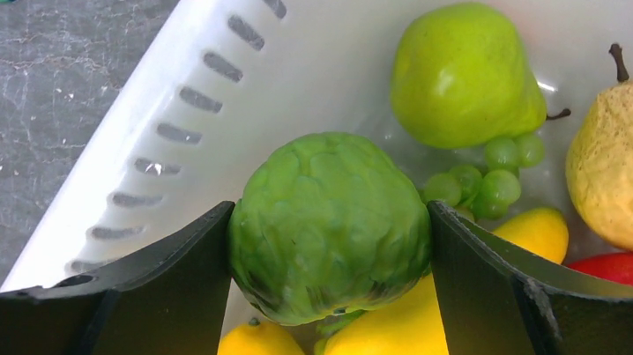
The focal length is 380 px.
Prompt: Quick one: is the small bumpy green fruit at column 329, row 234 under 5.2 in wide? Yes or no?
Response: yes

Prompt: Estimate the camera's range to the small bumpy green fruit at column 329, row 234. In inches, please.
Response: about 4.4 in

